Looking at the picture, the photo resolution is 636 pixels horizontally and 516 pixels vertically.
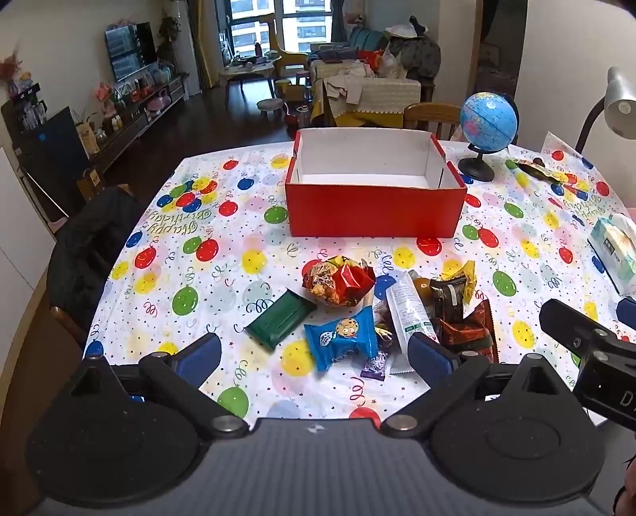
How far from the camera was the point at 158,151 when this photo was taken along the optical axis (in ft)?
8.191

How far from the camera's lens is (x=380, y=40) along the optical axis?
2350 millimetres

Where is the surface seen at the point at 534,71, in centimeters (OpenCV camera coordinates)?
(93.3, -82.4, 79.8)

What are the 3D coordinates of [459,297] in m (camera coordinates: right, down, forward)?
(0.184, 0.042, 0.348)

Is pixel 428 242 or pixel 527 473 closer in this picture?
pixel 527 473

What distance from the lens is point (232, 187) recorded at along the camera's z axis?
2.010ft

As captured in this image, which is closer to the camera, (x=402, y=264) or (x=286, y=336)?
(x=286, y=336)

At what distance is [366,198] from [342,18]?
4810mm

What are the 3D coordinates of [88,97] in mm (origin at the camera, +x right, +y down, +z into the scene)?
(-2292, -1692, 1983)

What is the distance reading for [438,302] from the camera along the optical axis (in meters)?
0.355

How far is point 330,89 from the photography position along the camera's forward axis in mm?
1803

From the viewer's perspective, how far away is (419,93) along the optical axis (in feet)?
5.891

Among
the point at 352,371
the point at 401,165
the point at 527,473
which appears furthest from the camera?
the point at 401,165

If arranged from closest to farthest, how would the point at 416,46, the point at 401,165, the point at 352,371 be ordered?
the point at 352,371, the point at 401,165, the point at 416,46

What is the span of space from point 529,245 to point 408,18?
2648 millimetres

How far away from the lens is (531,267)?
1.388ft

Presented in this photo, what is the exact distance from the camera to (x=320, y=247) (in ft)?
1.565

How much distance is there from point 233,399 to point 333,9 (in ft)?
16.867

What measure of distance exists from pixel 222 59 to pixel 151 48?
1.315 metres

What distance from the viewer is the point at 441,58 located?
5.449 ft

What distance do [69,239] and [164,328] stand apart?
1.474 feet

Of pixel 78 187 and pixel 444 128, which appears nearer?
pixel 444 128

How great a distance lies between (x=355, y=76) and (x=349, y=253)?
1.943m
